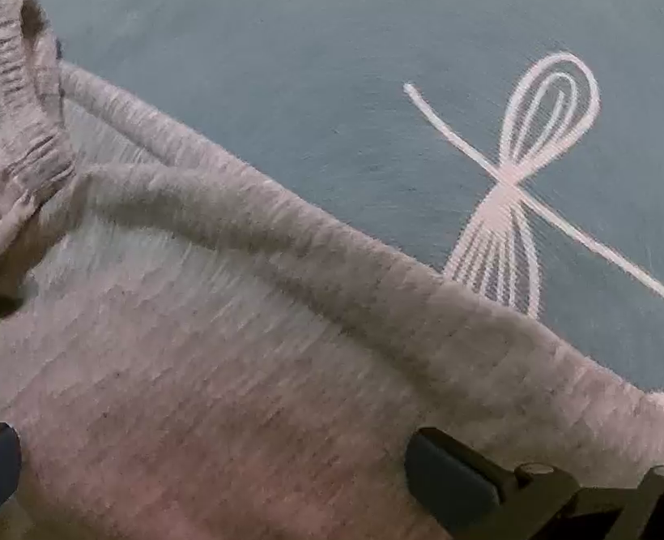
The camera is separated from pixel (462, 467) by 109 millimetres.
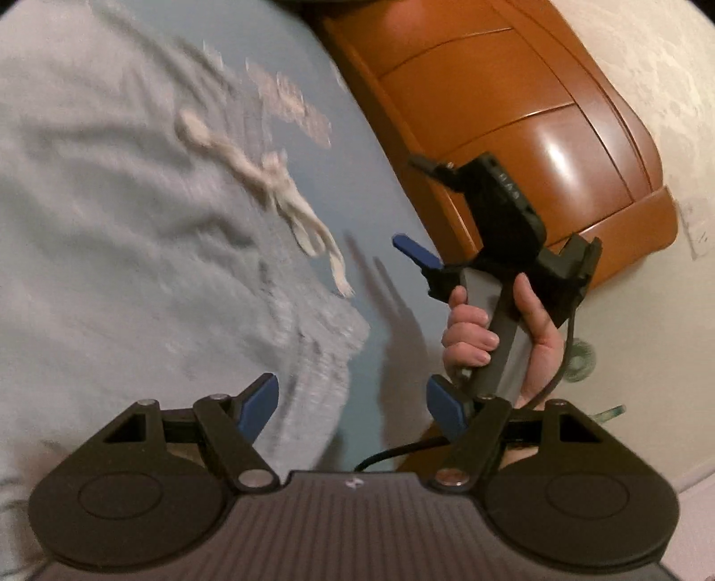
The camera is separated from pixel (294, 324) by 204 millimetres.
